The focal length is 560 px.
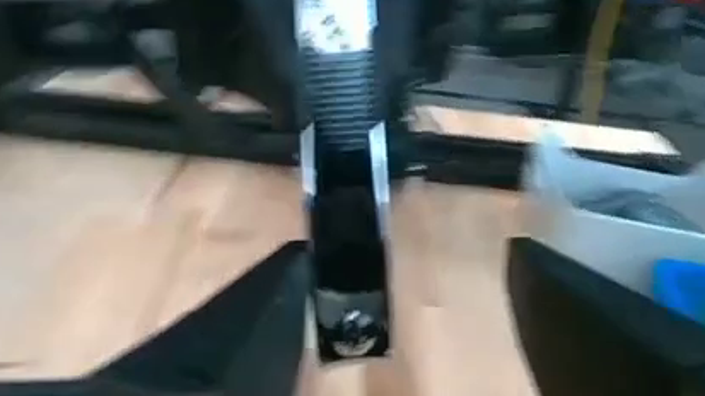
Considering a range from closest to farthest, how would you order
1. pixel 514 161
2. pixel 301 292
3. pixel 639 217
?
pixel 301 292, pixel 639 217, pixel 514 161

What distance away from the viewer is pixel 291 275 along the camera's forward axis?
3.49 inches

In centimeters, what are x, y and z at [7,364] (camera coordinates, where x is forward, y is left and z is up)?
(32.9, 20.0, -9.6)

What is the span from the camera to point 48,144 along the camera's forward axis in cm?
52.3

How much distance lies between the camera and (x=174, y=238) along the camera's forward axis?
1.441 feet

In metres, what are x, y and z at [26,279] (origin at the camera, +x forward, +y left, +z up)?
(0.385, 0.223, -0.055)

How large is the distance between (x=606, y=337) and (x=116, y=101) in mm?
578

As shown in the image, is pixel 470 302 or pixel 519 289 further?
pixel 470 302

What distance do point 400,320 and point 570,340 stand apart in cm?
32.2

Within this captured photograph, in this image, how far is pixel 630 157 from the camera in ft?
2.065

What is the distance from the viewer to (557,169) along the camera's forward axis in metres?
0.500

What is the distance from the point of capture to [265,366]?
0.074m

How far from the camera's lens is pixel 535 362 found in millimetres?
93

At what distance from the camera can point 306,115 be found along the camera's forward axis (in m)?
0.099

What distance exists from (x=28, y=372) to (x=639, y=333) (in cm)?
35.0

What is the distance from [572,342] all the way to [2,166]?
0.531m

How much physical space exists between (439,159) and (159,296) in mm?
299

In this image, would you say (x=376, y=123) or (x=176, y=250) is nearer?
(x=376, y=123)

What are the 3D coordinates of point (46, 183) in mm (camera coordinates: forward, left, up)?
(474, 260, 13)

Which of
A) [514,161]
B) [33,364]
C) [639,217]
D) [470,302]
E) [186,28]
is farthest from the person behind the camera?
[514,161]

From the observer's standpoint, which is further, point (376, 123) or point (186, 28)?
point (186, 28)

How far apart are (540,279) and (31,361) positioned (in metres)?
0.337

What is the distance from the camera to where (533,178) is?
1.597ft
